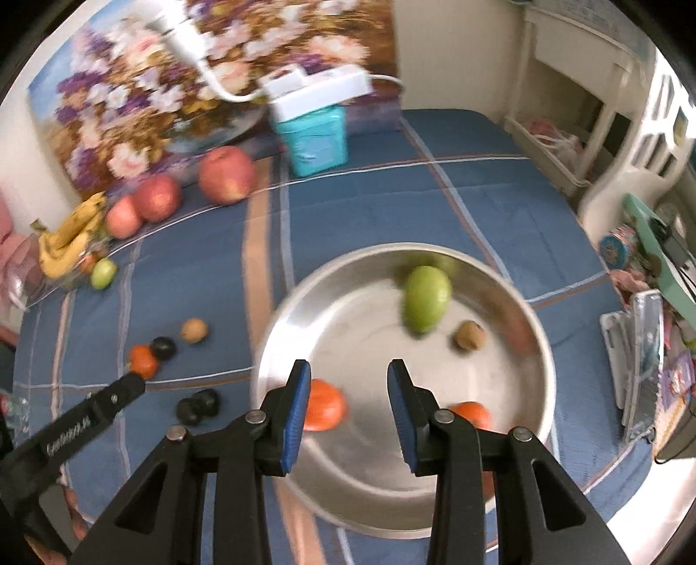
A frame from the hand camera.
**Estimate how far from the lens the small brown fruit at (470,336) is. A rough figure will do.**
20 cm

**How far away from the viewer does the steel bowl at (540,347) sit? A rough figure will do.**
17 cm

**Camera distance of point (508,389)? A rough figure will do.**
18 cm

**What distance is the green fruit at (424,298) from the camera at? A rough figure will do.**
20 cm

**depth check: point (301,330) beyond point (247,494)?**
Yes

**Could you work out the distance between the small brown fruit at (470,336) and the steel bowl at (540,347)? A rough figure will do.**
6 cm

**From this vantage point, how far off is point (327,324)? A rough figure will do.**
23 cm

